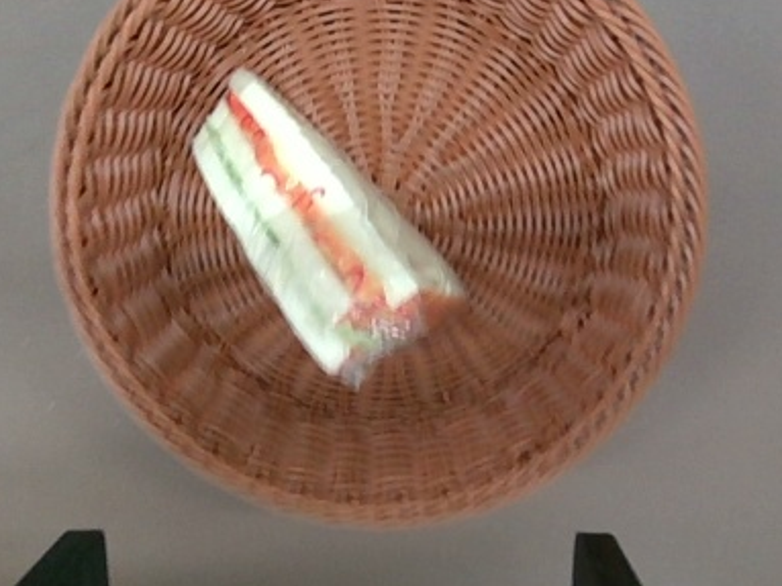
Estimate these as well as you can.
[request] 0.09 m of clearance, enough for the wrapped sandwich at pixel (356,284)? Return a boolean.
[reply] True
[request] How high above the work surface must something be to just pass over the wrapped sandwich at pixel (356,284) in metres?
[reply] About 0.132 m.
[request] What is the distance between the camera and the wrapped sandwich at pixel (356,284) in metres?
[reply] About 0.290 m.
